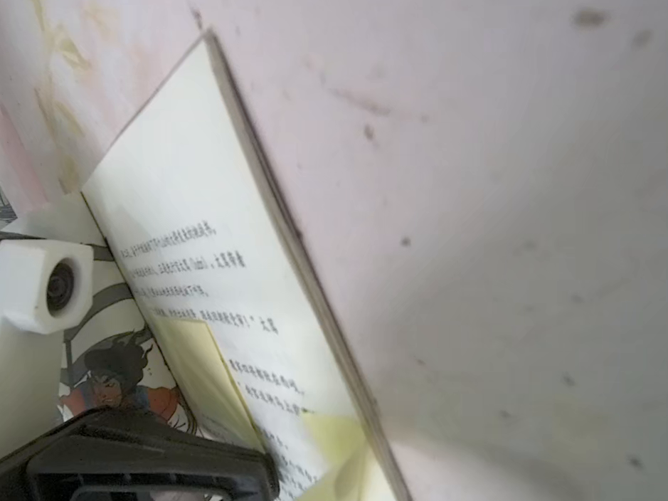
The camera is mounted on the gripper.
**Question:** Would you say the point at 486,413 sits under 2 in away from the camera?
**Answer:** No

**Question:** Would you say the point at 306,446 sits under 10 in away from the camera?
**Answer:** Yes

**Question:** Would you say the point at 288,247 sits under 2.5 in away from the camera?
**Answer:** No

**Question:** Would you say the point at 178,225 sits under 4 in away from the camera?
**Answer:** No

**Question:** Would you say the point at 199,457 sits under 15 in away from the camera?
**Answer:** Yes

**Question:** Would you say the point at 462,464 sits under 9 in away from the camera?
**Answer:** Yes

